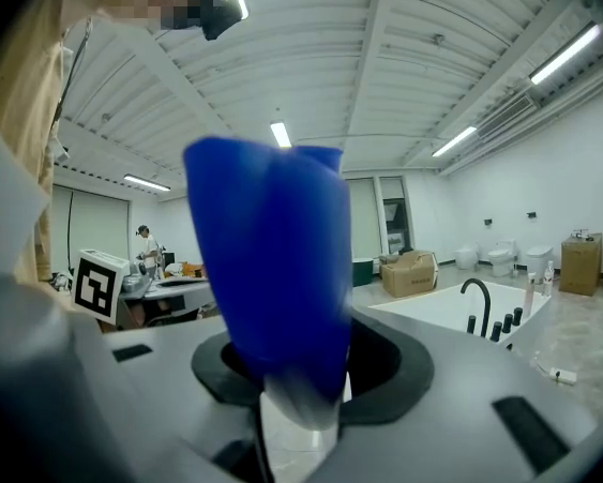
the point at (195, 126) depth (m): 1.9
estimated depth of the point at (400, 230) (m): 3.9
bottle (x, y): (268, 282)
